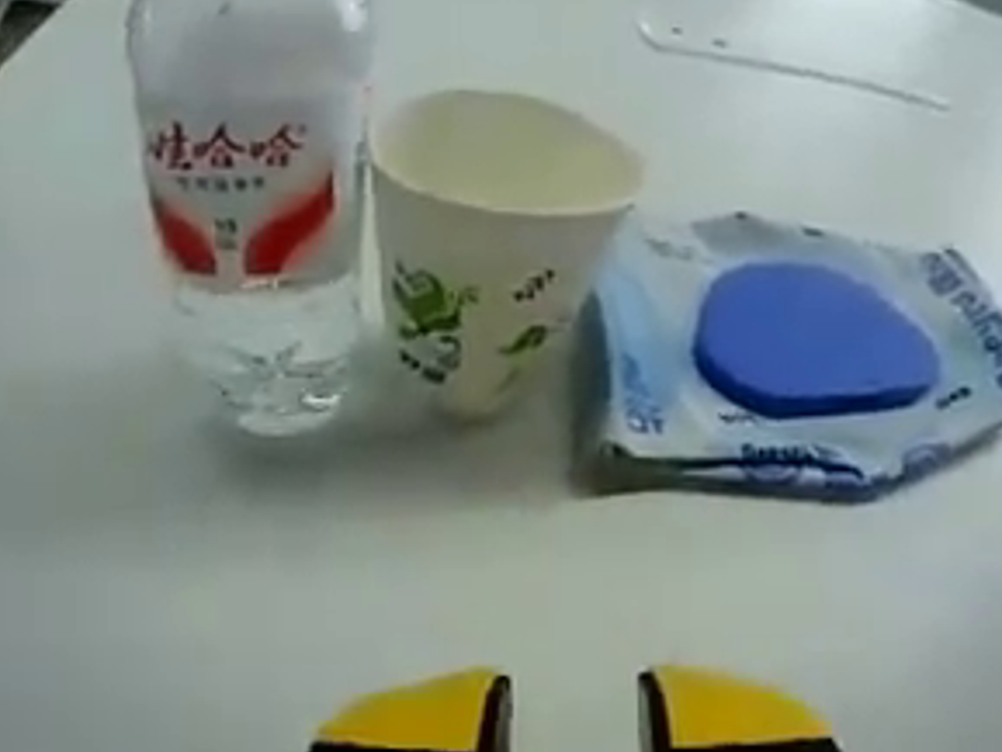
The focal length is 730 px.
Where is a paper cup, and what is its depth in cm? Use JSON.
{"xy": [504, 240], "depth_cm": 17.3}
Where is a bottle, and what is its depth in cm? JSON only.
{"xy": [251, 15], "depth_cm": 12.2}
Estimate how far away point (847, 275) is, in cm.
30.5
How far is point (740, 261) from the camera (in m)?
0.295
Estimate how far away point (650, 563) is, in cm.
20.2
